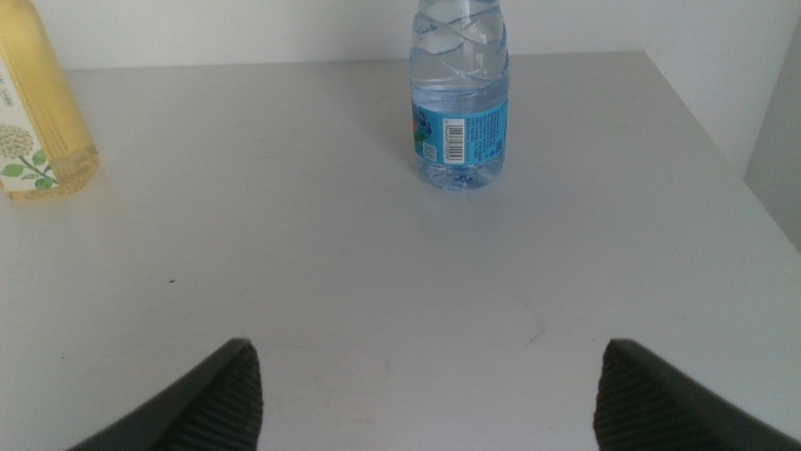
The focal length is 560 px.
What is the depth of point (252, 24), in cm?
59.6
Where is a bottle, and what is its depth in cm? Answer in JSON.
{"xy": [457, 55], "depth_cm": 35.3}
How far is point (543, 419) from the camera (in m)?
0.25
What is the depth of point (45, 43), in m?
0.40
